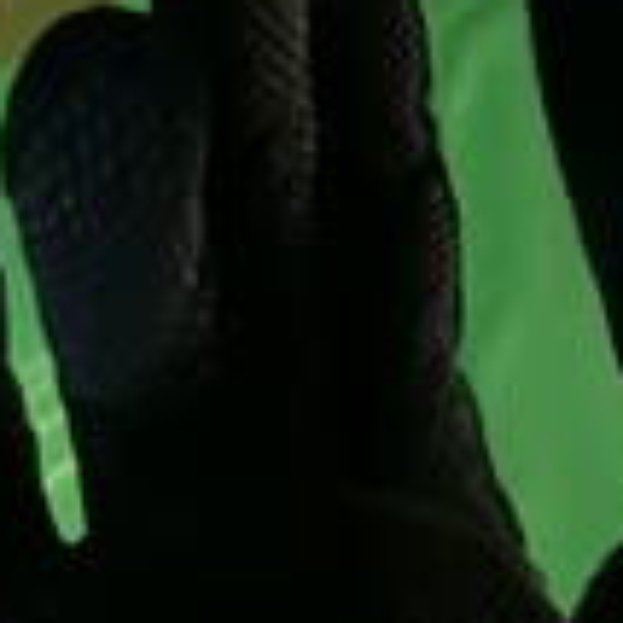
the point at 509,78 depth ... 897 mm.
distance from camera to the point at 567,323 ... 966 mm.
camera-to-point at 561,276 distance ... 957 mm.
camera-to-point at 556,503 distance ... 985 mm.
measured depth of the point at 538,509 ... 977 mm.
